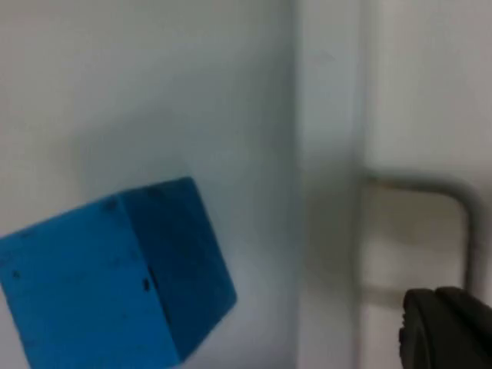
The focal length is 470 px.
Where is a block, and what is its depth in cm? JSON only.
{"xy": [108, 284], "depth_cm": 13.3}
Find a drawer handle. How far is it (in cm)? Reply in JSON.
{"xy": [472, 223], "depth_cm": 14.4}
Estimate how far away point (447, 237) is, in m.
0.147
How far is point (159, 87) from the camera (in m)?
0.185
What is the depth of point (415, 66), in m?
0.146
